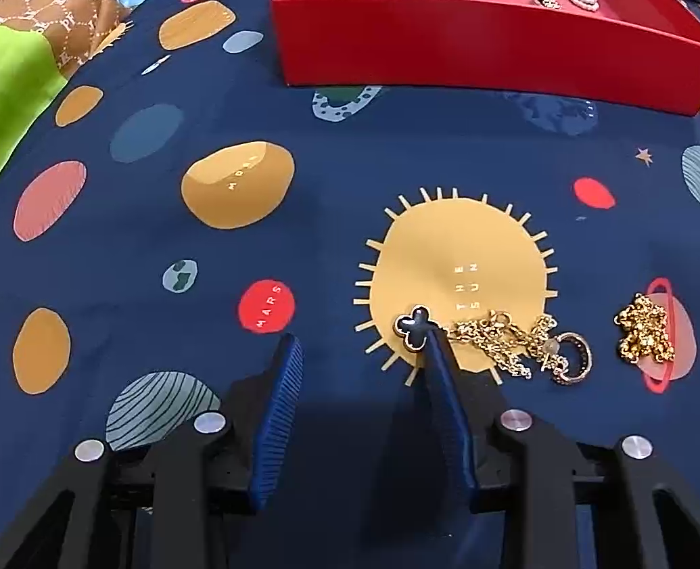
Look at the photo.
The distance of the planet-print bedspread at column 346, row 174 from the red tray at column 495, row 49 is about 90 mm.
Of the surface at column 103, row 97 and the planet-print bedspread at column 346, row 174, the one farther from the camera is the surface at column 103, row 97.
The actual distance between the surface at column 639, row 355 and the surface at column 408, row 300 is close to 87 mm.
